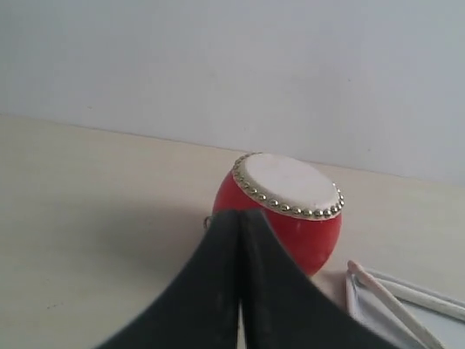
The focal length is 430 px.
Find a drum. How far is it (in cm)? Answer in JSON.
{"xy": [300, 201], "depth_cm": 41.5}
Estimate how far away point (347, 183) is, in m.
0.736
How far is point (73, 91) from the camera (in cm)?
64.2
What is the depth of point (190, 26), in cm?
63.2
